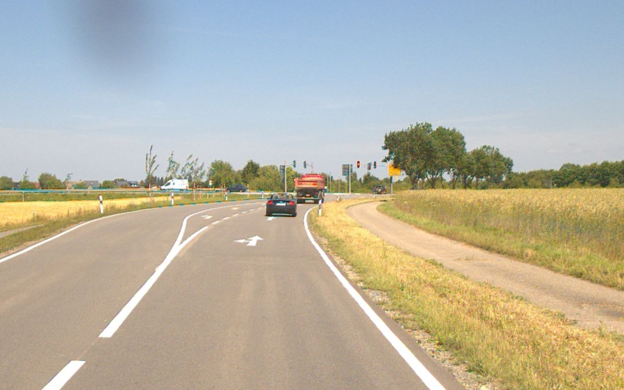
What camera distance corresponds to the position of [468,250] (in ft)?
80.0

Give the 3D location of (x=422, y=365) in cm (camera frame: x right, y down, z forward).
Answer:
(96, 142, 755)

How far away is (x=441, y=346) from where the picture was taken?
8.72 meters

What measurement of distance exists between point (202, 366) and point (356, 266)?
421 inches

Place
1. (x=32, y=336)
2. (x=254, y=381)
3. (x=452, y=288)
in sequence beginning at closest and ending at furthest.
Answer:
(x=254, y=381)
(x=32, y=336)
(x=452, y=288)

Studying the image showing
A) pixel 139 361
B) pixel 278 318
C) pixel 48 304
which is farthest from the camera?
pixel 48 304

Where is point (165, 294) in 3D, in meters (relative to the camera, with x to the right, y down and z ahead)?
(-2.10, 1.35, 12.20)

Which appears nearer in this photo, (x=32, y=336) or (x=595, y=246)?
(x=32, y=336)

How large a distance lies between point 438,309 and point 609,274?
23.9 ft

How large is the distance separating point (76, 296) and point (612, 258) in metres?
12.7

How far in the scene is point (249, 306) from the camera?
11.1 metres

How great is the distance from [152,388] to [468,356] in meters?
3.18

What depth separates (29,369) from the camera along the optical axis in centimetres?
705

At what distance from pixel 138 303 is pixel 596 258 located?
11.0m

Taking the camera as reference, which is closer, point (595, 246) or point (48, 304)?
point (48, 304)

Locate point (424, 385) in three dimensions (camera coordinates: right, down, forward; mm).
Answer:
(883, 1429, 6812)

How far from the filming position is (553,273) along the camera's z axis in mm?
18306

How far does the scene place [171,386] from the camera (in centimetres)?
649

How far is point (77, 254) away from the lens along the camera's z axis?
1869 cm

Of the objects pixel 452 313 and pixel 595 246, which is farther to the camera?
pixel 595 246

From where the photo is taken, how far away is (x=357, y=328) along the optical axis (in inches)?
375

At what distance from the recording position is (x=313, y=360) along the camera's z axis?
7.63m

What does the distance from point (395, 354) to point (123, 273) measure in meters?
8.04
